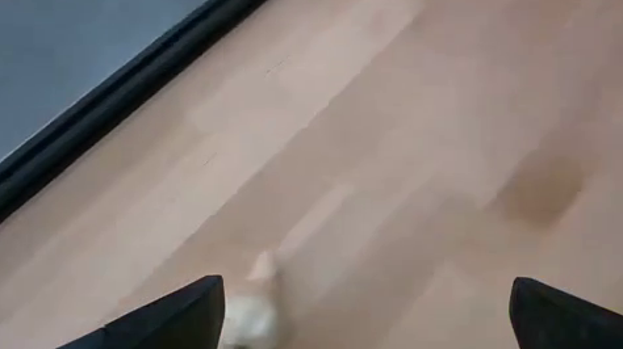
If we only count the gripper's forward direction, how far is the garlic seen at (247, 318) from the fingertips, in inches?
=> Still 4.3 in.
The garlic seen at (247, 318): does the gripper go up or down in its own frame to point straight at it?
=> Shift down.
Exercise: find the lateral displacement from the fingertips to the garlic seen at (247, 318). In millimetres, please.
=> From here, 58 mm left.
